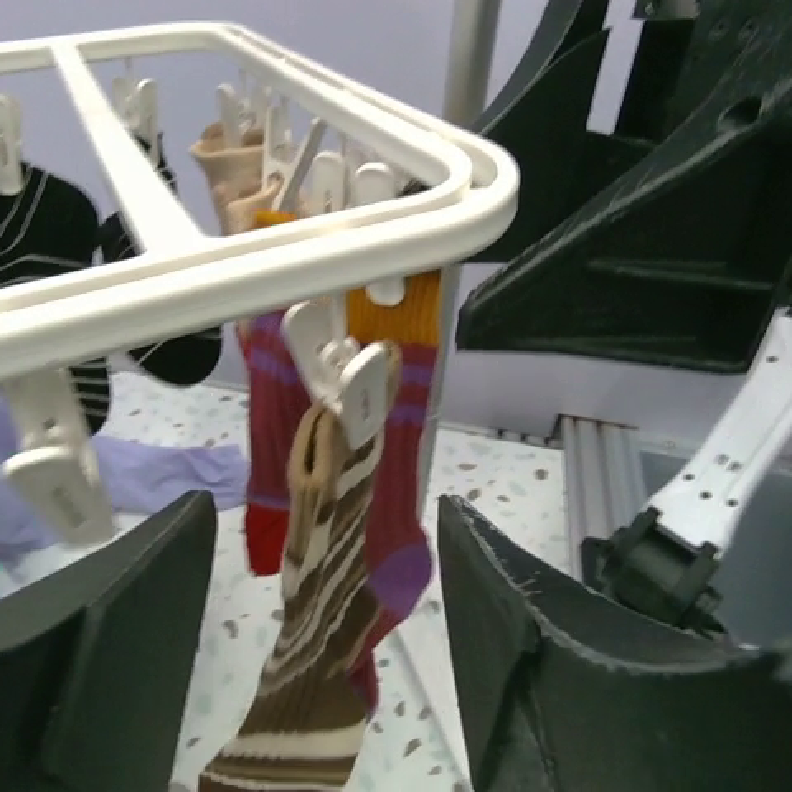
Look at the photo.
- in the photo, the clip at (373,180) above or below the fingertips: Above
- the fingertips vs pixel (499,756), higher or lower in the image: Higher
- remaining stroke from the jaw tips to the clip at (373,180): 9 cm
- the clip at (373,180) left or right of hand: Right
